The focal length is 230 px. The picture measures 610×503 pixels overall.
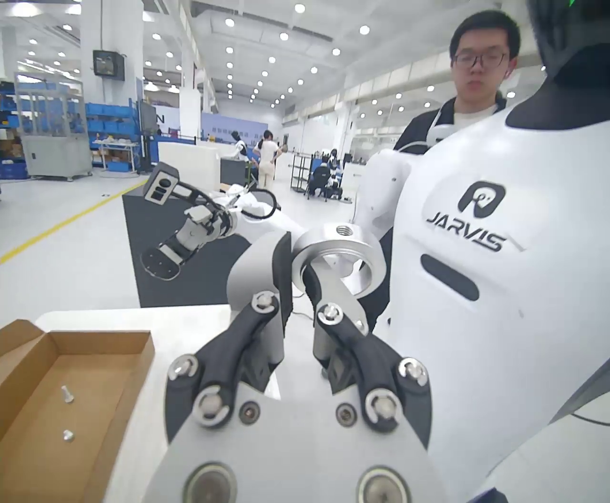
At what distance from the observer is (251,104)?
667.6 cm

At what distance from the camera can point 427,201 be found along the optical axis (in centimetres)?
23.4

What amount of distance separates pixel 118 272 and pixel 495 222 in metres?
2.59

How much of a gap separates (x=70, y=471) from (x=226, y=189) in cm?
122.6

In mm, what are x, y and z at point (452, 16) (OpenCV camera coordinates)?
(2785, -4280, 3624)

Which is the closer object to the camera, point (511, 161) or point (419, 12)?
point (511, 161)

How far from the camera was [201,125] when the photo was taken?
20.072 feet

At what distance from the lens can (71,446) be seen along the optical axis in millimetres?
326

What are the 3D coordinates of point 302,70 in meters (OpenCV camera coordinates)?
(0.149, -5.473, 6.564)

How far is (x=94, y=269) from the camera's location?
1.98 metres

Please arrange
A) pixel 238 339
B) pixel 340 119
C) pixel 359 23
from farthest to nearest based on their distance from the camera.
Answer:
1. pixel 340 119
2. pixel 359 23
3. pixel 238 339

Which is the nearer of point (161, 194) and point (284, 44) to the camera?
point (161, 194)

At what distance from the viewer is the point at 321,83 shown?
683.1 centimetres

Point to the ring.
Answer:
(339,257)

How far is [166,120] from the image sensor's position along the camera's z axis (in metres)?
6.03

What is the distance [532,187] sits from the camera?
0.15 metres

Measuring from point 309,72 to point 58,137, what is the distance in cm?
645.4

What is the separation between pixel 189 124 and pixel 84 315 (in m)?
6.91
